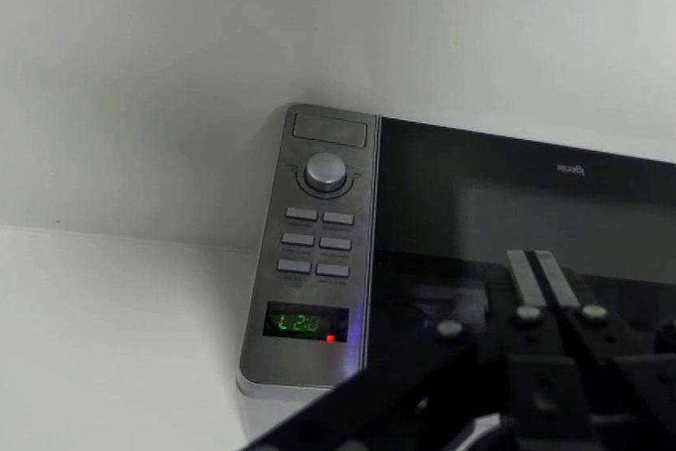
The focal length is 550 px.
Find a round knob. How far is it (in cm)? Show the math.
Pixel: (326, 168)
Endpoints: (305, 172), (346, 172)
Span in pixels = 346 - 305 = 41 px
True span: about 3.1 cm
Distance from the camera = focal length * true span / span in pixels = 550 * 3.1 / 41 = 41.6 cm
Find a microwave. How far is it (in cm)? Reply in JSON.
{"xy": [408, 198], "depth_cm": 43.7}
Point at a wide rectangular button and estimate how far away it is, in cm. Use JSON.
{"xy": [337, 271], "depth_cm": 39.0}
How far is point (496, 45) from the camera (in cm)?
42.5
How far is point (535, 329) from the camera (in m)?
0.120
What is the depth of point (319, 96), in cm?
47.3
